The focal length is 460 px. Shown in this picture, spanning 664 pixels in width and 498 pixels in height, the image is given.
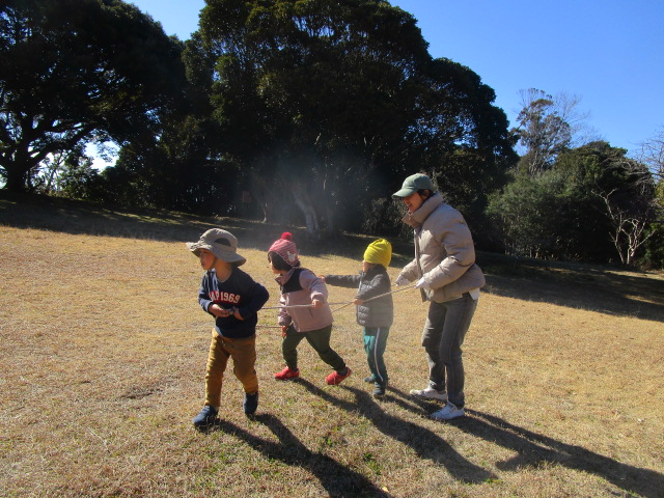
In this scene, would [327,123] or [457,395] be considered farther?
[327,123]

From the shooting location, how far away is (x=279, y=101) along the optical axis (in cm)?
1482

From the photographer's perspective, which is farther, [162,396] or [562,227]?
[562,227]

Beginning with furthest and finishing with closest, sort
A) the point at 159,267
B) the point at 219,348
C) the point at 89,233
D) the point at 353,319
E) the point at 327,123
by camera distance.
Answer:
the point at 327,123, the point at 89,233, the point at 159,267, the point at 353,319, the point at 219,348

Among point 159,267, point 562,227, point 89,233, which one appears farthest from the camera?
point 562,227

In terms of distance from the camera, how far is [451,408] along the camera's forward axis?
383 cm

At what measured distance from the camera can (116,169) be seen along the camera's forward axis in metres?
26.0

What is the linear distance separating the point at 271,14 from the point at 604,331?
13179 mm

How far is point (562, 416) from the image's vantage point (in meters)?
4.21

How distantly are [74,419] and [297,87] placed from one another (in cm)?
1273

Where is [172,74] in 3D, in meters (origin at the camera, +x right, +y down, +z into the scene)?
(-7.17, -7.87, 20.55)

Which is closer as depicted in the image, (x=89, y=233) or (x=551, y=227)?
(x=89, y=233)

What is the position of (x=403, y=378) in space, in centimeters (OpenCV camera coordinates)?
(74, 135, 476)

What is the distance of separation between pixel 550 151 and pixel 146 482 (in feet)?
131

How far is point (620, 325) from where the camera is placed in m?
9.59

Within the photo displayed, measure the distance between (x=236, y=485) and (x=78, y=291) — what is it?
541cm

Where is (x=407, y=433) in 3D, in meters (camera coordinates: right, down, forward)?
(0.59, 1.43, 3.55)

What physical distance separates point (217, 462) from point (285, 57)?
562 inches

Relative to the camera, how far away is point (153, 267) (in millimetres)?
9492

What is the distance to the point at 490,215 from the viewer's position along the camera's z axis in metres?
18.9

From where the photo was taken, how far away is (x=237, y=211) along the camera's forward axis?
28.1 meters

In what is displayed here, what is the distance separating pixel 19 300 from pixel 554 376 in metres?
6.92

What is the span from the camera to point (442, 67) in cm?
1666
